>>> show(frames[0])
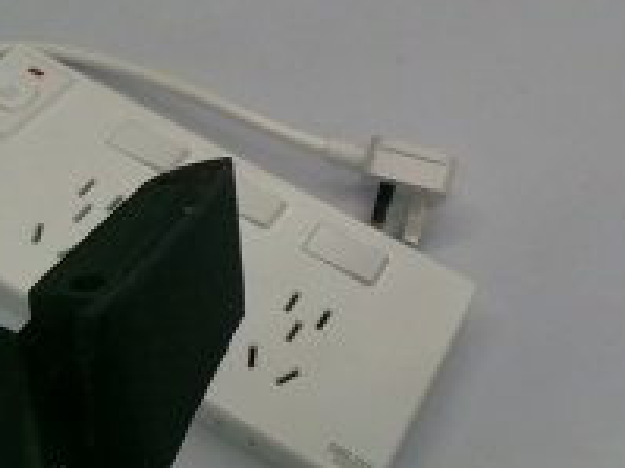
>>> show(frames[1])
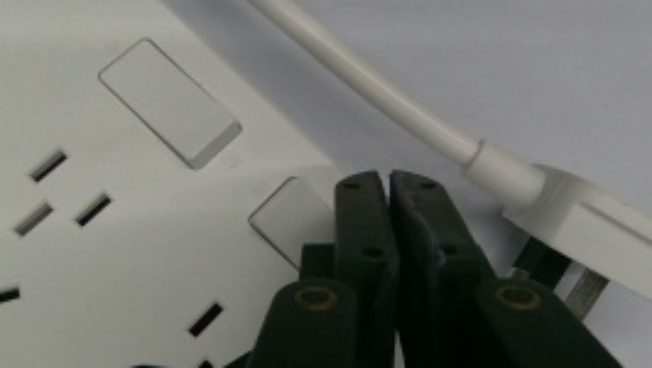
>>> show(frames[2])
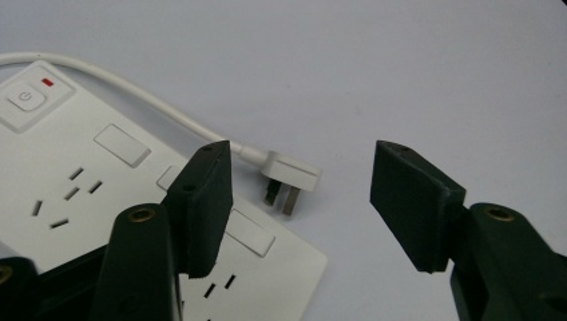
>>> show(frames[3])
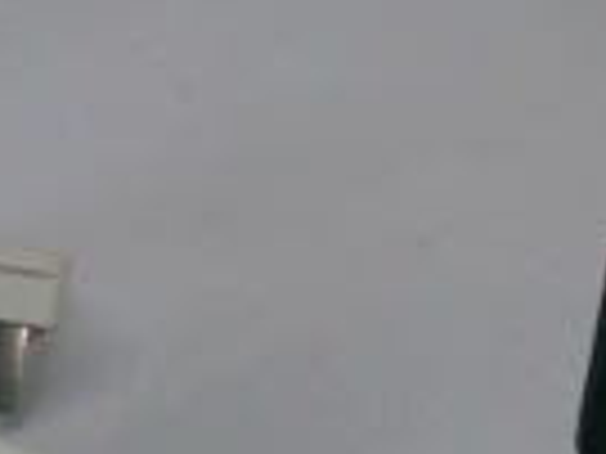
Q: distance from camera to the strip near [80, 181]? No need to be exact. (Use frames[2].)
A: 154 millimeters.
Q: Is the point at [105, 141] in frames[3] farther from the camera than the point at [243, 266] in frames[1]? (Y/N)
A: Y.
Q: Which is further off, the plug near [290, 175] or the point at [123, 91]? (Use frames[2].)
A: The point at [123, 91].
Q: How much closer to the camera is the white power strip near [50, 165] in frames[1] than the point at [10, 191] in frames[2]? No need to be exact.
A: 36 millimeters.
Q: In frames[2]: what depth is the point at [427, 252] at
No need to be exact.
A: 80 millimeters.
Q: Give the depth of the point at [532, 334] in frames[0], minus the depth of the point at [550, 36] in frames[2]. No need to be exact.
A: -114 millimeters.
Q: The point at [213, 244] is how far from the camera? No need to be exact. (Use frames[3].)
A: 260 millimeters.
